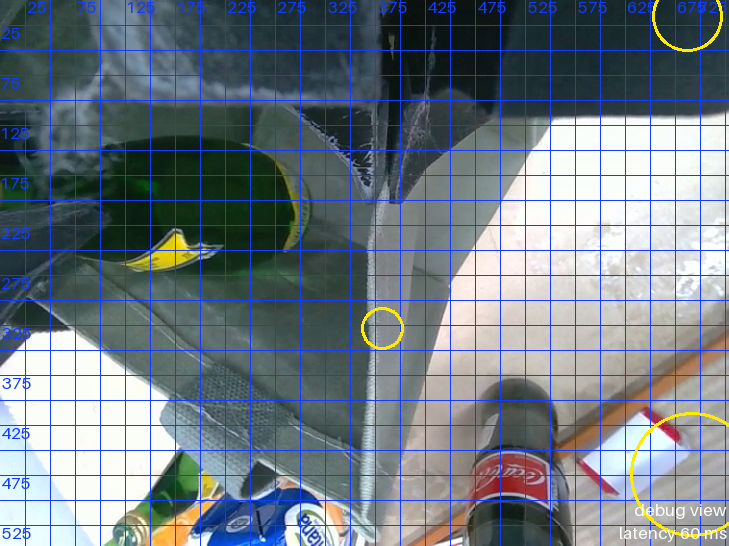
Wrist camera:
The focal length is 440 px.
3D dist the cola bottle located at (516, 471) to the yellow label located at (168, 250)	242mm
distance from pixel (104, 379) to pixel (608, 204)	639mm
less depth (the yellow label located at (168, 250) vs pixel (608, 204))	the yellow label located at (168, 250)
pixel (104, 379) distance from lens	603mm
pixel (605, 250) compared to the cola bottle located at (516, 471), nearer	the cola bottle located at (516, 471)
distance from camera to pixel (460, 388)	430mm
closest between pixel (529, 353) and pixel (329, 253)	pixel (329, 253)
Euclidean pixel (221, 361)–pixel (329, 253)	161mm
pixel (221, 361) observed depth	191mm
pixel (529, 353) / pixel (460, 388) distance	74mm
